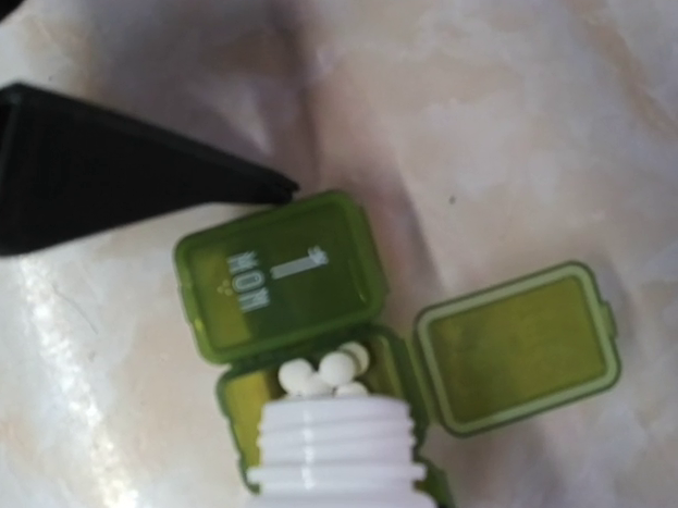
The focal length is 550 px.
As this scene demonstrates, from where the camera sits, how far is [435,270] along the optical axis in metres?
0.136

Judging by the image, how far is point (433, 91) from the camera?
0.141 m

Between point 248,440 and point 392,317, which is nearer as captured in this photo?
point 248,440

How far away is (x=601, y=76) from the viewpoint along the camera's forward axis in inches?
5.59

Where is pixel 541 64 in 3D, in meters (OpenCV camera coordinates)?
(0.055, -0.052, 0.142)

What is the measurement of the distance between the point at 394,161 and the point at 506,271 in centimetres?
4.0

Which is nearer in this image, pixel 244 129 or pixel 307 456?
pixel 307 456

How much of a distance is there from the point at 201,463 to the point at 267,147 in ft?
0.267

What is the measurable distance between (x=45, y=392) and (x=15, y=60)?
9.5 cm

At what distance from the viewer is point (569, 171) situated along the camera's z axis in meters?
0.139

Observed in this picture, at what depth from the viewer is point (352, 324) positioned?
0.366 feet

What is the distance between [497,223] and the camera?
0.137 m

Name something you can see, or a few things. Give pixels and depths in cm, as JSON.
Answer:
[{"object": "dark green pill box", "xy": [280, 283], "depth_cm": 11.1}, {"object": "white bottle", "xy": [341, 457], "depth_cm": 7.8}]

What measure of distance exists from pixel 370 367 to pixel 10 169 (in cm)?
7.8

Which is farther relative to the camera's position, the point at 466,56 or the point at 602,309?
the point at 466,56

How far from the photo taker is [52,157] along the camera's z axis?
2.57 inches

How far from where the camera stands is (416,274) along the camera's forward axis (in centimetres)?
13.6

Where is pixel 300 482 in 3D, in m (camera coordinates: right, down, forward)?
(-0.005, 0.033, 0.077)
